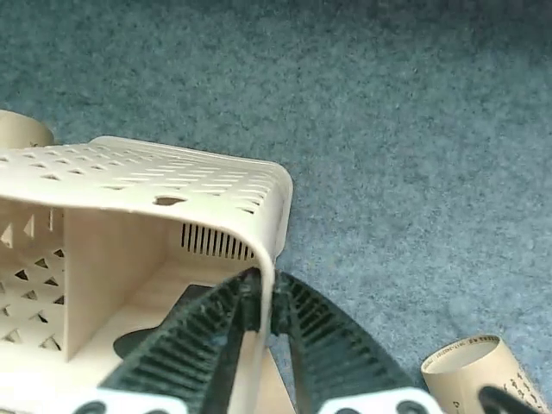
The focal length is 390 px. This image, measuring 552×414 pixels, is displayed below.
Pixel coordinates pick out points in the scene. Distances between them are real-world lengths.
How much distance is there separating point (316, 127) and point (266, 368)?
16.9cm

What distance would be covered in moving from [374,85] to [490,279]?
163 mm

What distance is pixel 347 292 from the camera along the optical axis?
276mm

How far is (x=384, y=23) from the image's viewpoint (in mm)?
297

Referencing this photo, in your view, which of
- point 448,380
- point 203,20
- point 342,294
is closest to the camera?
point 448,380

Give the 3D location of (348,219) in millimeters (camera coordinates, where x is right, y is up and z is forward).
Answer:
(45, -8, 281)

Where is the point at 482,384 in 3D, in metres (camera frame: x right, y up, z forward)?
(0.110, -0.098, 0.217)

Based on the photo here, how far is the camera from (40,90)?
29.3 cm

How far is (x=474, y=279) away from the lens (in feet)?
0.91

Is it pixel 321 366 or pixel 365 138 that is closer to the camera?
pixel 321 366

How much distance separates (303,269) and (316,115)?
0.376ft

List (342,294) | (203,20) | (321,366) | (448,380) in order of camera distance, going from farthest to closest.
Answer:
(203,20), (342,294), (448,380), (321,366)

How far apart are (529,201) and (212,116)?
23.9 centimetres

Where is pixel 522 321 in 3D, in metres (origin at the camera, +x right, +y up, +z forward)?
(0.166, -0.080, 0.273)

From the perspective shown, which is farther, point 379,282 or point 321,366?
point 379,282

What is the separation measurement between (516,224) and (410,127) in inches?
4.04

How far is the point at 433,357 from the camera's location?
0.27 metres

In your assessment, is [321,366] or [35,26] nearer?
[321,366]

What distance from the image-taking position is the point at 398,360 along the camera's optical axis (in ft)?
0.89

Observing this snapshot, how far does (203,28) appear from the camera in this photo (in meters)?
0.30

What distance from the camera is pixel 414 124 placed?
0.947ft

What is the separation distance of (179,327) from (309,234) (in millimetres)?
189

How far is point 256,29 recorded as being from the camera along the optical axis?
0.30m
